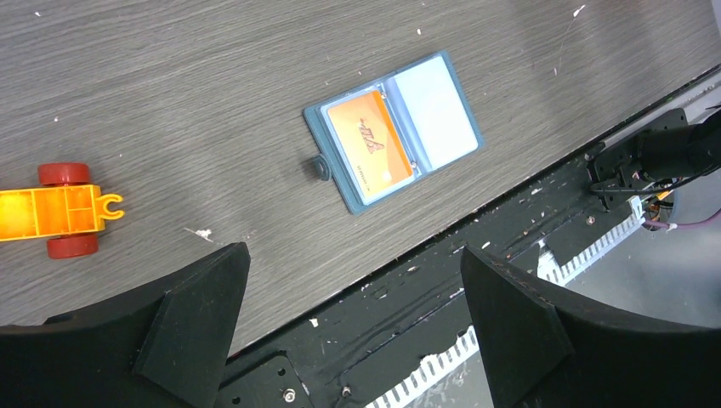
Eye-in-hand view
Which way, left or right in the camera's view, would the orange-gold card located at (359, 116) move if kicked on the side turned away from the yellow toy car?
left
If this photo were turned upside down, which would then appear higher in it: the yellow toy car or the orange-gold card located at (359, 116)?
the yellow toy car
To swap the orange-gold card located at (359, 116) and the yellow toy car, which way should someone at the camera slide the yellow toy car, left or right?
right
If you crop this photo a little at a time from the top edge, which of the yellow toy car or the orange-gold card located at (359, 116) gets cut off first?
the orange-gold card
